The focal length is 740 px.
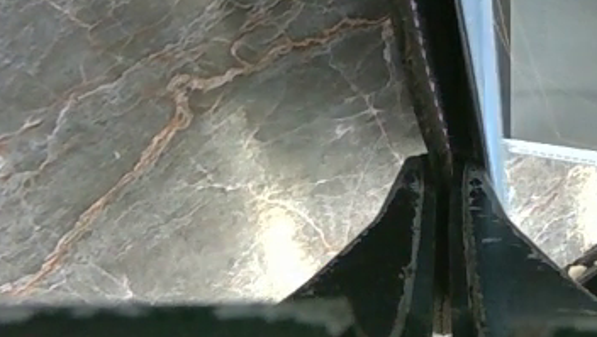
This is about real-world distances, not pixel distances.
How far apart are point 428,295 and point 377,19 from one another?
9.4 centimetres

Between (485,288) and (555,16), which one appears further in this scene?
(555,16)

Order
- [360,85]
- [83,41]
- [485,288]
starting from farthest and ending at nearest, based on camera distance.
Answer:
[360,85] > [83,41] > [485,288]

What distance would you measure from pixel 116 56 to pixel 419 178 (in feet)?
0.198

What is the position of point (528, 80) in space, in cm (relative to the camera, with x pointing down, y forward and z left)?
(-1.9, 15.7, -5.1)

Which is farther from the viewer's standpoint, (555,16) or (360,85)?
(360,85)

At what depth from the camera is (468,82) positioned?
15.5 centimetres

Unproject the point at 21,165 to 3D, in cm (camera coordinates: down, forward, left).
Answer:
(-0.1, 14.6, 4.9)

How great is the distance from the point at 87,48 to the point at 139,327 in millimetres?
112

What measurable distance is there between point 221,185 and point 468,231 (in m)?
0.077

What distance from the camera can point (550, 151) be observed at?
163mm

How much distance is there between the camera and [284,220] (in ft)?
0.587

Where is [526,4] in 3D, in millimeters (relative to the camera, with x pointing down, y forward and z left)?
(-35, 149, -48)

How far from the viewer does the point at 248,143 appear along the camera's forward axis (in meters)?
0.164

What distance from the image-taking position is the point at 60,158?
5.85 inches

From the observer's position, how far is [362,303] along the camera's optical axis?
0.263ft

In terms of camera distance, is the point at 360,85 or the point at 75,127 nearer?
the point at 75,127

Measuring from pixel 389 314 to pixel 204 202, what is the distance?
3.75 inches

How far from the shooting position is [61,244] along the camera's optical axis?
15.7 cm

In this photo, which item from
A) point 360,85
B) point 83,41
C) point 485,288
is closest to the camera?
point 485,288

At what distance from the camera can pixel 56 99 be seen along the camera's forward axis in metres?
0.143

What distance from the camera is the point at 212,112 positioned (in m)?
0.157

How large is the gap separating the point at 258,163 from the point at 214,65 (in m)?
0.026
